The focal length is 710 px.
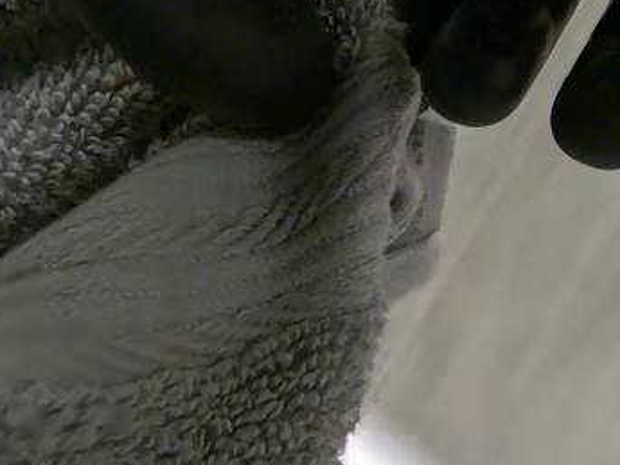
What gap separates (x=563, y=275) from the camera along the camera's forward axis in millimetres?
585

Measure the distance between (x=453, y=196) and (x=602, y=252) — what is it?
14.1 centimetres

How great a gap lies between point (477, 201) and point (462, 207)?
1.5cm

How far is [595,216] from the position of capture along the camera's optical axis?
572 millimetres

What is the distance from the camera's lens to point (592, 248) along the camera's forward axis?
57.3 cm

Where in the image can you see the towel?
[87, 338]

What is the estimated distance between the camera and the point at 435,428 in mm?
640

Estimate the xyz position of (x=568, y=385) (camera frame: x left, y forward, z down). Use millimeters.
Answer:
(-214, 578, 126)

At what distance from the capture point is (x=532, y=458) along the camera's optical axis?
0.591 m

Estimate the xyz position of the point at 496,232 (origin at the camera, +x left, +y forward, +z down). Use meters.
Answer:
(-0.166, 0.619, 0.000)

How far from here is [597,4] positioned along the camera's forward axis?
58.2 centimetres

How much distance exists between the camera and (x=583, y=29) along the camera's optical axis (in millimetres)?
587

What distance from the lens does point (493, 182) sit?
2.042ft
